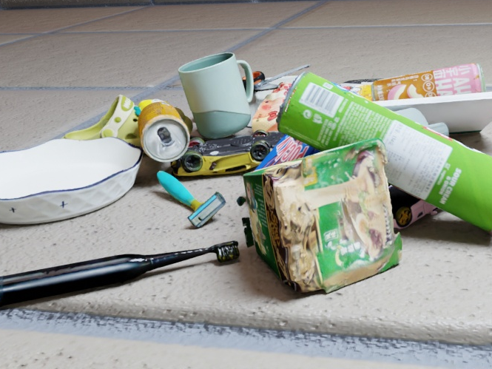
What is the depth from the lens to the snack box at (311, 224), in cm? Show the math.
Opposite edges: (246, 238), (391, 204)
Real size across the line of sight ≈ 13.5 cm
Size in the image = √((391 − 246)² + (238 − 204)²) = 149 px
Focal length ≈ 680 px
Depth = focal length × real size ÷ size in the image = 680 × 13.5 ÷ 149 = 61.6 cm
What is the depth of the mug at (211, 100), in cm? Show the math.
Opposite edges: (207, 55), (234, 134)
Real size across the line of sight ≈ 12.1 cm
Size in the image = √((234 − 207)² + (134 − 55)²) = 83 px
Depth = focal length × real size ÷ size in the image = 680 × 12.1 ÷ 83 = 99.1 cm
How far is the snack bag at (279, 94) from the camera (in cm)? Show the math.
Opposite edges: (248, 124), (371, 83)
Real size across the line of sight ≈ 19.3 cm
Size in the image = √((371 − 248)² + (124 − 83)²) = 130 px
Depth = focal length × real size ÷ size in the image = 680 × 19.3 ÷ 130 = 101.0 cm
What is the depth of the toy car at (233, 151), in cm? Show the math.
Opposite edges: (170, 164), (271, 149)
Real size across the line of sight ≈ 13.1 cm
Size in the image = √((271 − 170)² + (164 − 149)²) = 102 px
Depth = focal length × real size ÷ size in the image = 680 × 13.1 ÷ 102 = 87.3 cm
